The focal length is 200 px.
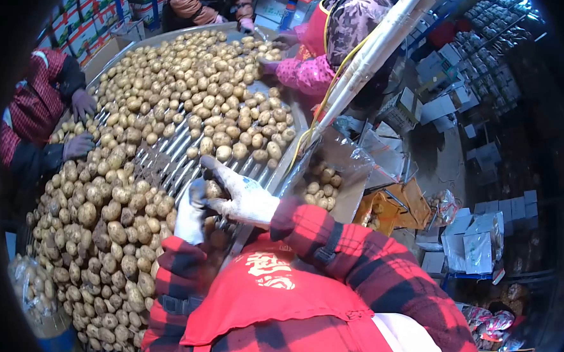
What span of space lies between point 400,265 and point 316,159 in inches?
27.21

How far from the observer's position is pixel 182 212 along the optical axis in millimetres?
324

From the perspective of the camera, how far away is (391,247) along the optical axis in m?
0.27

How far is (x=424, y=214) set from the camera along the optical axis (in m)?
1.28

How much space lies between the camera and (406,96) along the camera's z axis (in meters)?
1.76

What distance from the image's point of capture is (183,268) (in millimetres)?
282

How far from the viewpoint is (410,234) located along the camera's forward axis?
70.51 inches

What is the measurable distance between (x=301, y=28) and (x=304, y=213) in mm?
825

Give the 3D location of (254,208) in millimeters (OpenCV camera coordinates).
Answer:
(-46, 53, 313)

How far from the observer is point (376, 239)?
0.946ft

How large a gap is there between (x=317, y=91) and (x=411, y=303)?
1.835 ft

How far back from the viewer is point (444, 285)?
4.712ft

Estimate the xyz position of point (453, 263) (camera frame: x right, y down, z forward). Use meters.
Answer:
(1.896, 0.945, 1.372)

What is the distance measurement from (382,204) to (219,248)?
856 mm

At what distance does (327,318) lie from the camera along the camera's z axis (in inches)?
5.67

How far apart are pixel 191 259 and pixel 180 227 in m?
0.06

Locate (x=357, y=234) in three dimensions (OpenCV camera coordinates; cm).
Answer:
(12.5, 9.6, 29.9)
